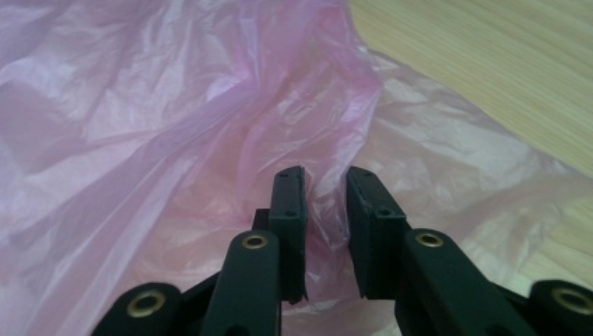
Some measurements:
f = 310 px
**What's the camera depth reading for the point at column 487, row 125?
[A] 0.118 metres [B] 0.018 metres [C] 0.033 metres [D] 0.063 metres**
[A] 0.118 metres

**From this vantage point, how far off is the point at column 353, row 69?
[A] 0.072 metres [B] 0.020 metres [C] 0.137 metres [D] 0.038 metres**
[C] 0.137 metres

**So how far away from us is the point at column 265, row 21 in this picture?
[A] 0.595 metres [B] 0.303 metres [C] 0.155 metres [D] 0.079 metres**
[C] 0.155 metres

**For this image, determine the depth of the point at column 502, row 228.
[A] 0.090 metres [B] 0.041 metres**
[A] 0.090 metres

